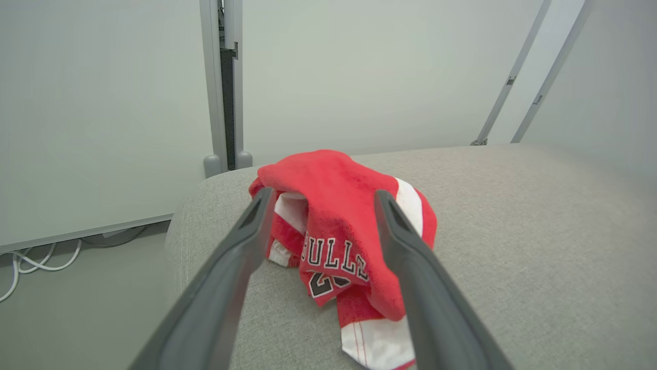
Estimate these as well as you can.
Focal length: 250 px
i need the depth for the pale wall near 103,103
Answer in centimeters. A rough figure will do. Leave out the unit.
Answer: 45
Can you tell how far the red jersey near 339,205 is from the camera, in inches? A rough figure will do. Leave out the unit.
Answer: 7
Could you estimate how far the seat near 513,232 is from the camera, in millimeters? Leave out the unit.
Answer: 313
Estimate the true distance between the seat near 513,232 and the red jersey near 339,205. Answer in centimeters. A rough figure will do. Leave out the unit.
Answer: 28
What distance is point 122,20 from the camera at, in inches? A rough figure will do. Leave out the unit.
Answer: 16
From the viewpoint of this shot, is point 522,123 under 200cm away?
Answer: Yes.
